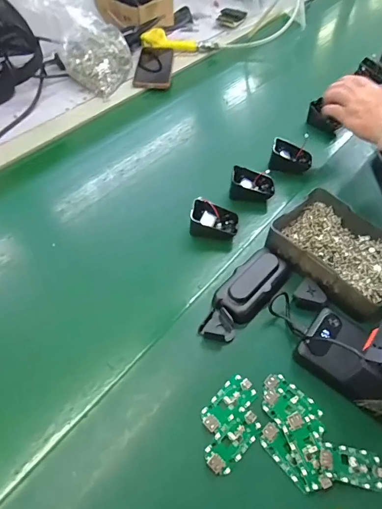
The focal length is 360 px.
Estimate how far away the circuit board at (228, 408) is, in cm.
36.8
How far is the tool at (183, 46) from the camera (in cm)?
85.3
